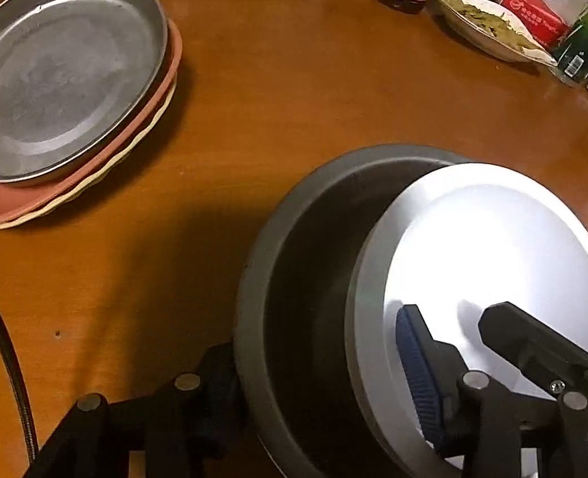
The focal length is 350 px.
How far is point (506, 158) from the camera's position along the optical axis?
0.219m

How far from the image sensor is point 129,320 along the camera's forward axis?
0.413ft

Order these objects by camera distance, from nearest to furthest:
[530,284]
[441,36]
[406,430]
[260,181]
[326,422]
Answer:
[406,430] → [326,422] → [530,284] → [260,181] → [441,36]

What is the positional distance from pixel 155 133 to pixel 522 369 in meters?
0.198

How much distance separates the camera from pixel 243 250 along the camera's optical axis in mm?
150

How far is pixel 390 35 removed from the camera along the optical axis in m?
0.274

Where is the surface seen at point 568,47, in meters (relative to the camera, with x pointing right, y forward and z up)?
(0.367, 0.303, 0.262)

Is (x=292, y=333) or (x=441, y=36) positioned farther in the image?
(x=441, y=36)

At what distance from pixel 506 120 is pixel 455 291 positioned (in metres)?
0.213

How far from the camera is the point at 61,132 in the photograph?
0.140 metres

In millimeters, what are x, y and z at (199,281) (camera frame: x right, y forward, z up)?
(-40, 140, -18)

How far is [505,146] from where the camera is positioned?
0.227 metres

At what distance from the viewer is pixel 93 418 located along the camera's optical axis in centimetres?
6.3

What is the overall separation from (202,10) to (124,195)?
0.633 ft

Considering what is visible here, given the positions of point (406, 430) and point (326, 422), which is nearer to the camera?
point (406, 430)

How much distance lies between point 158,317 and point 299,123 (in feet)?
0.424

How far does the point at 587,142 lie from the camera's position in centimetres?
27.7

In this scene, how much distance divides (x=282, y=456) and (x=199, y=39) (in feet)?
0.839

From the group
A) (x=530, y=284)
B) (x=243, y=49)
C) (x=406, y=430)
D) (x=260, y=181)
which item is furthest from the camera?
(x=243, y=49)

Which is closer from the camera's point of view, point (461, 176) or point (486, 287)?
point (461, 176)

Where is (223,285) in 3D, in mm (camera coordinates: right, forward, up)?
(-30, 141, -19)

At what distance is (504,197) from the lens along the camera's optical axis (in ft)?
0.344

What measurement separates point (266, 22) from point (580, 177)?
319mm
